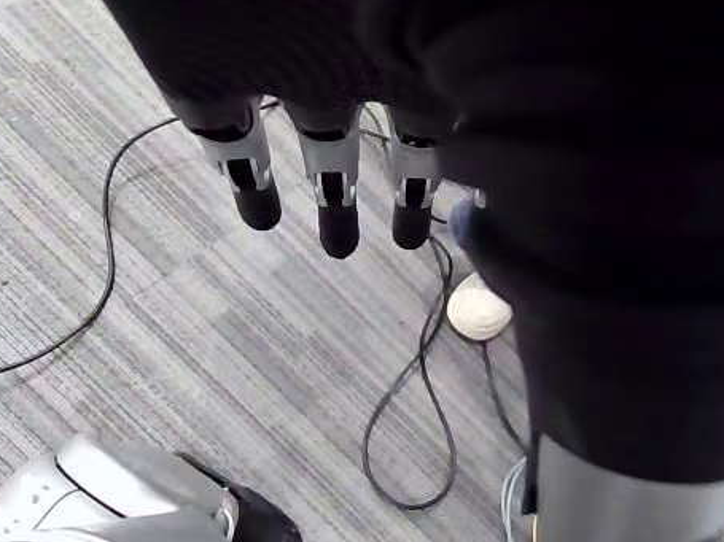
farther one between the spot at pixel (430,511) and the spot at pixel (560,398): spot at pixel (430,511)
est. distance the spot at pixel (560,398) to the spot at pixel (412,43) (inches): 2.7
larger camera distance the spot at pixel (412,43) or the spot at pixel (280,45): spot at pixel (280,45)
farther from viewpoint the spot at pixel (151,8) vs the spot at pixel (583,102): spot at pixel (151,8)
the spot at pixel (600,210) depth (from camera) (inches): 2.6
